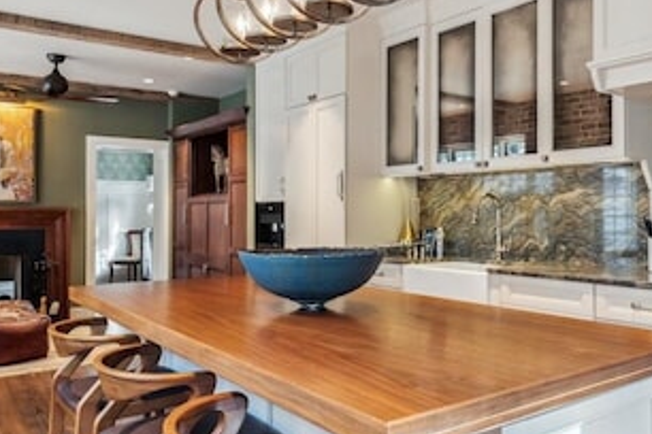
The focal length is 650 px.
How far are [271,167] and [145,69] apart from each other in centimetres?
210

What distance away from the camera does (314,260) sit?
1802 mm

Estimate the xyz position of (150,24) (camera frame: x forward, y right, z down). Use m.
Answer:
(5.09, -1.28, -1.45)

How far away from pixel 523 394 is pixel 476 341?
0.41 m

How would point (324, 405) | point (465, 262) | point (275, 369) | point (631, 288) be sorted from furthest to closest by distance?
point (465, 262) → point (631, 288) → point (275, 369) → point (324, 405)

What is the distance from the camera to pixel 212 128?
6765mm

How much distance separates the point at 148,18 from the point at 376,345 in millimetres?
4115

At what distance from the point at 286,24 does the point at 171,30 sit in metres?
3.23

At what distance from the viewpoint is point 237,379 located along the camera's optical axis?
1316 millimetres

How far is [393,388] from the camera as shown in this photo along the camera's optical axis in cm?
109

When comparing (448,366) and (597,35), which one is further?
(597,35)

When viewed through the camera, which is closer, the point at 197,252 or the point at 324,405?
the point at 324,405

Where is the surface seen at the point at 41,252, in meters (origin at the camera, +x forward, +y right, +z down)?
(7.47, -2.96, 0.37)

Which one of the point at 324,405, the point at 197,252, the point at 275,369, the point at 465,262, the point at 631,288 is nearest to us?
the point at 324,405

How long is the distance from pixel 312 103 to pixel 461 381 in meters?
3.85

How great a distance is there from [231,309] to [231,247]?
14.5ft

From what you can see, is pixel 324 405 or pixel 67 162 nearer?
pixel 324 405

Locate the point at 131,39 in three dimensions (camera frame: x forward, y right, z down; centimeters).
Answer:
(543, -151, -142)

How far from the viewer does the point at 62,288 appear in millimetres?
7492

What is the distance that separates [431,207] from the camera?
181 inches

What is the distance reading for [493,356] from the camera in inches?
51.1

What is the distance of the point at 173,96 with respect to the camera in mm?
7919

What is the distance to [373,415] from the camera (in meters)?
0.95
